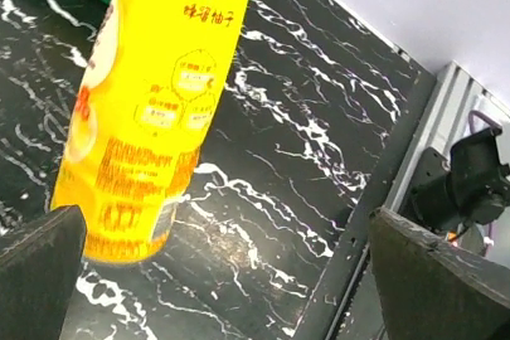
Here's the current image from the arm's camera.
What left-right shift would put the TCP in line with the tall yellow plastic juice bottle at 155,76 (cm)? Count right as positive.
-2.9
What depth does the camera see the tall yellow plastic juice bottle at 155,76 at (cm)?
20.7
